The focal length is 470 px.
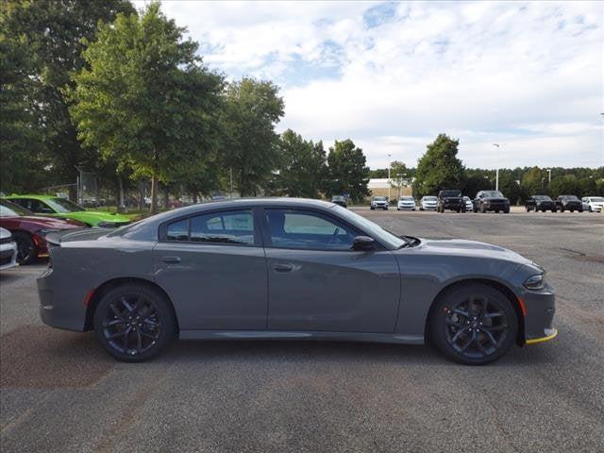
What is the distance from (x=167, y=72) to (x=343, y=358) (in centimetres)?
2047

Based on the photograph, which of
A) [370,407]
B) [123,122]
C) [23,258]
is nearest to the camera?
[370,407]

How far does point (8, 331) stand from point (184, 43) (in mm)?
20379

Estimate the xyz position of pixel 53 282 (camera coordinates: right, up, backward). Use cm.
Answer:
(-225, -51, -429)

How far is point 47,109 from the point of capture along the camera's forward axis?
29.0m

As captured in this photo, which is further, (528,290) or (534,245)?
(534,245)

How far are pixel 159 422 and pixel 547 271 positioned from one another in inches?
308

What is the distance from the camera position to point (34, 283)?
7855 mm

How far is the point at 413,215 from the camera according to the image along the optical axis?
32.0m

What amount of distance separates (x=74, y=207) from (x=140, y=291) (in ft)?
33.3

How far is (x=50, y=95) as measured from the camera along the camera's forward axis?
28922 millimetres

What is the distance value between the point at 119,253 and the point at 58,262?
61 centimetres

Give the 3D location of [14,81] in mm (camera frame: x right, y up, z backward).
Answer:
(-11005, 5547, -18172)

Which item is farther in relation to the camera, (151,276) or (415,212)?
(415,212)

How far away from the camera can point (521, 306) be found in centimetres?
400

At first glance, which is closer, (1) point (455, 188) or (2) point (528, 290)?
(2) point (528, 290)

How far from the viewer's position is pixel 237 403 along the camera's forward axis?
3340 mm

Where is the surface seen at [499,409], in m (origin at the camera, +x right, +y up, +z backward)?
(1.34, -1.24, -3.21)

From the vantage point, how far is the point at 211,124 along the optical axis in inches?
917

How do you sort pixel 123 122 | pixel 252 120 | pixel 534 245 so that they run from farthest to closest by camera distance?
pixel 252 120 > pixel 123 122 > pixel 534 245

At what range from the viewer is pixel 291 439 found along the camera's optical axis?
2.85m

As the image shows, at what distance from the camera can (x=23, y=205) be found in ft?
40.3

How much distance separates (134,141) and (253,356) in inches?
733
